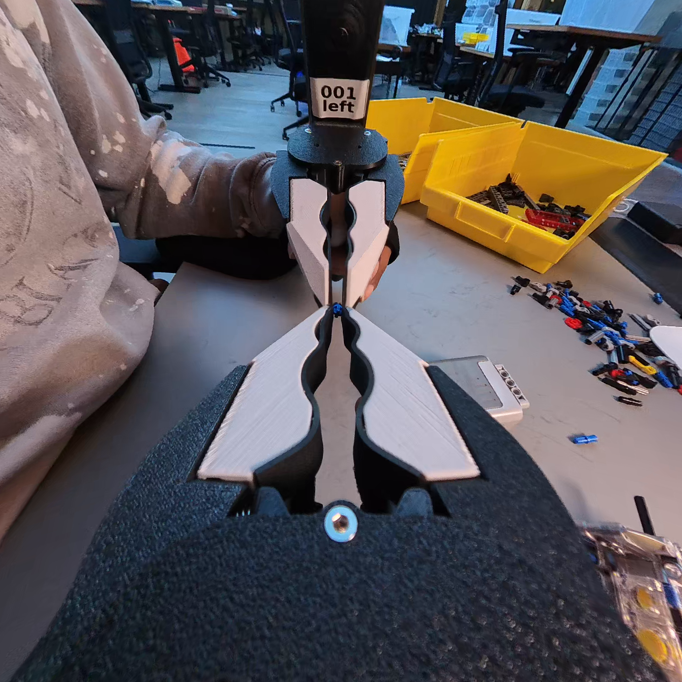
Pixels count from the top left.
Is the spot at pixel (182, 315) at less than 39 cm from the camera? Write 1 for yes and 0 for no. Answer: 1
